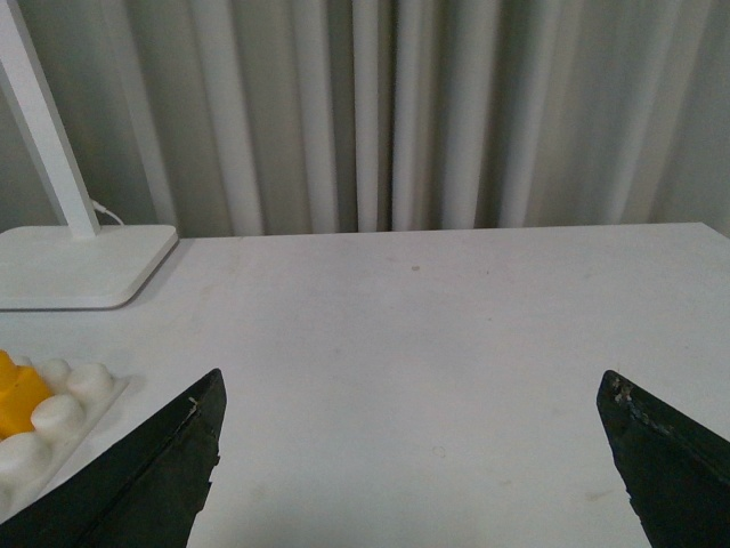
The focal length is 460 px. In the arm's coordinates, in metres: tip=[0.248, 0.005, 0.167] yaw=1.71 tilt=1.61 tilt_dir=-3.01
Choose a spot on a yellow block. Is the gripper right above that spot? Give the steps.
Yellow block: pixel (24, 388)
Going straight down, the gripper lands: below the image
Gap right in the image ~ -0.237 m
Gap up in the image ~ 0.151 m
Image right, in the arm's axes = (cos(yaw), sin(yaw)) = (cos(1.71), sin(1.71)) = (-0.139, 0.990)
Image up, in the arm's axes = (-sin(yaw), cos(yaw)) = (-0.990, -0.139)
Move = gap right * image right + gap up * image up = -0.237 * (-0.139, 0.990) + 0.151 * (-0.990, -0.139) = (-0.117, -0.256) m
New position = tip + move = (0.248, 0.005) + (-0.117, -0.256) = (0.131, -0.251) m
Distance to move = sqrt((-0.117)**2 + (-0.256)**2) = 0.281 m
Lined up (within 0.02 m)? 0.281 >= 0.02, so no
